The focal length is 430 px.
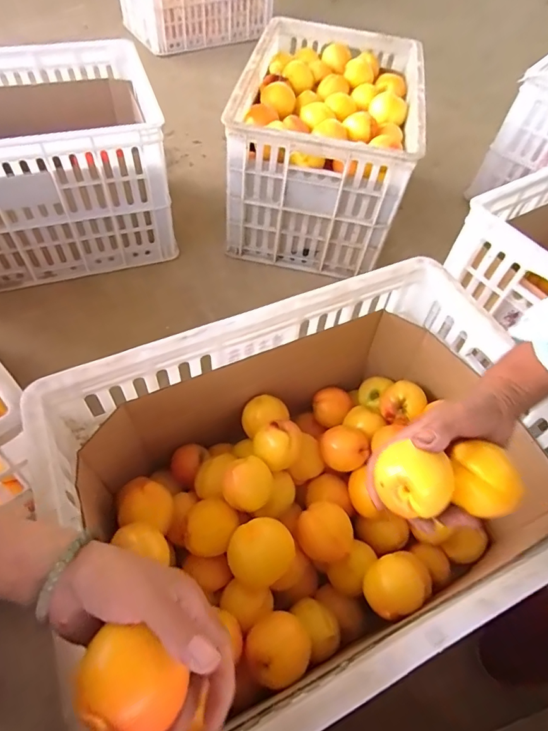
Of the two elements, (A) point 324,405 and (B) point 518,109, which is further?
(B) point 518,109

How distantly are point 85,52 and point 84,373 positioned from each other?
2.525 ft

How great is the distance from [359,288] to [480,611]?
13.29 inches

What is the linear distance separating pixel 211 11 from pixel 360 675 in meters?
1.79

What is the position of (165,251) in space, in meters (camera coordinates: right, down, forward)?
(-0.237, -0.247, 0.933)

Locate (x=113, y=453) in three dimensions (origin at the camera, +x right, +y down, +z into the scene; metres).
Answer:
(-0.186, 0.101, 0.500)

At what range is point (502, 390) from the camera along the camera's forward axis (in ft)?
1.28

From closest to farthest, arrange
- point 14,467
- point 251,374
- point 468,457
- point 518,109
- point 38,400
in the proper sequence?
point 468,457, point 38,400, point 14,467, point 251,374, point 518,109

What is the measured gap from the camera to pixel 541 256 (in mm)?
596

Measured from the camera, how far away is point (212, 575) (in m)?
0.50

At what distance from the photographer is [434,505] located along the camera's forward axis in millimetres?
345

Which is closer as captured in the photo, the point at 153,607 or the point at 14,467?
the point at 153,607

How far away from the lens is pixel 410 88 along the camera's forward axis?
88.1 cm

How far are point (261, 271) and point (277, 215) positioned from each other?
6.35 inches

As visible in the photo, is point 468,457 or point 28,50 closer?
point 468,457

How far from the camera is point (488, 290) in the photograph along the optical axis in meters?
0.68

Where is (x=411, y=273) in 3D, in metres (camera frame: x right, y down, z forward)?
(0.173, -0.115, 0.547)

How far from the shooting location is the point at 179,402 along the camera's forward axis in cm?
53.7

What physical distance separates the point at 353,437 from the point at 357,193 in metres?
0.47

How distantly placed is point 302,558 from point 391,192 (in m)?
0.61

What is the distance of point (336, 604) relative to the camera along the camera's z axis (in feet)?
1.81

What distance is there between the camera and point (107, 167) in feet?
2.43

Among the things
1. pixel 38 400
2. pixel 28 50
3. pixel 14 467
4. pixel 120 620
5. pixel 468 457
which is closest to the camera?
pixel 120 620
